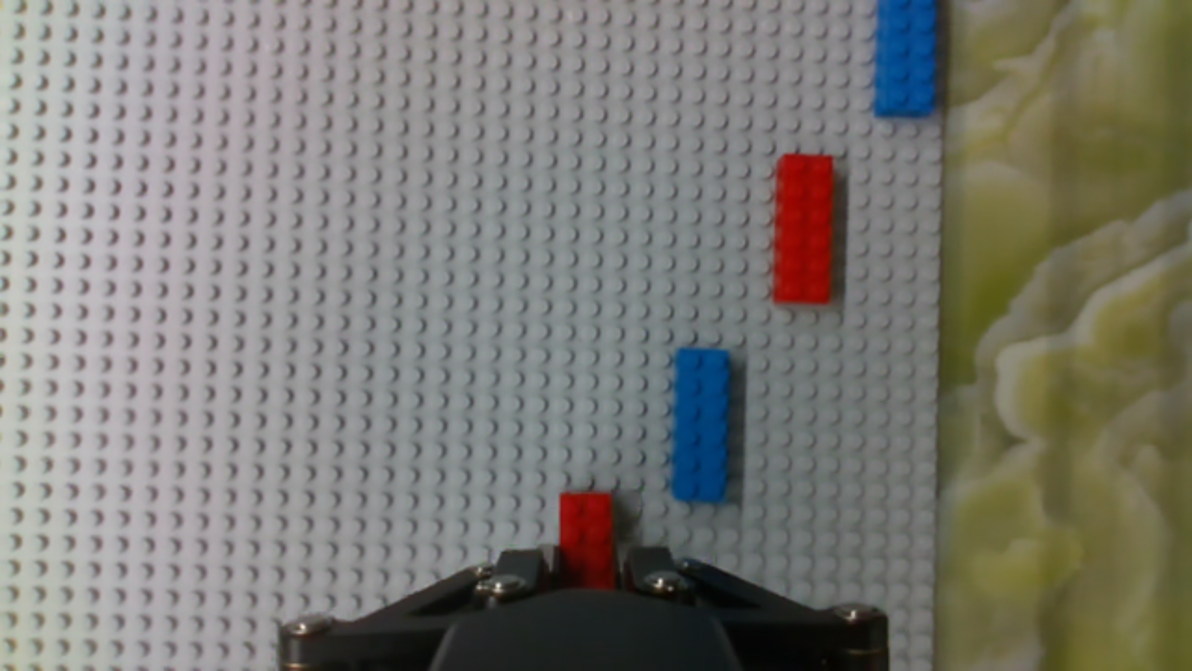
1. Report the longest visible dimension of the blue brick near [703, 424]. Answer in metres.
about 0.047m
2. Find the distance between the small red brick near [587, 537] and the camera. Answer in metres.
about 0.246m
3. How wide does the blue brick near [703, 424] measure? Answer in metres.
about 0.017m
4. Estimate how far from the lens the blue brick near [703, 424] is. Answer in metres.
about 0.261m
